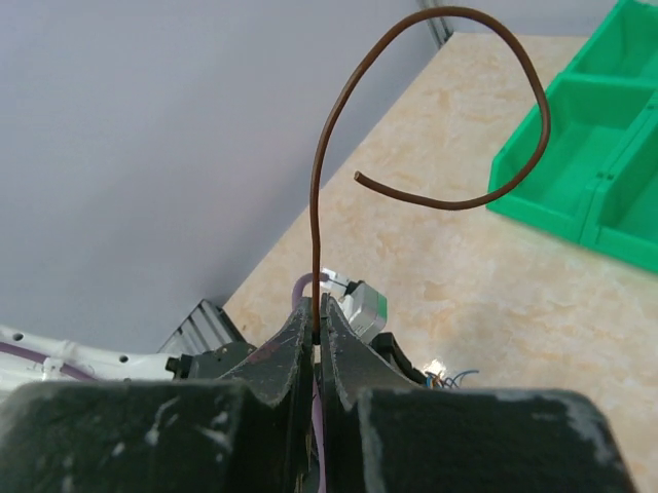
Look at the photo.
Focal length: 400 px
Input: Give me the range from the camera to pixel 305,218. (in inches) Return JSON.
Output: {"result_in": 29}
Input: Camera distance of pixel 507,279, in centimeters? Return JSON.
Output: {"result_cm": 48}
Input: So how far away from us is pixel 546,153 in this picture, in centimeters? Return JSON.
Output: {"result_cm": 53}
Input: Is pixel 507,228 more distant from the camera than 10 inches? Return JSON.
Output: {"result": true}
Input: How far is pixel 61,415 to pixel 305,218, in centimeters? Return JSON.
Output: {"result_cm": 72}
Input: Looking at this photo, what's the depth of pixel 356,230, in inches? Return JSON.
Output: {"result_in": 26}
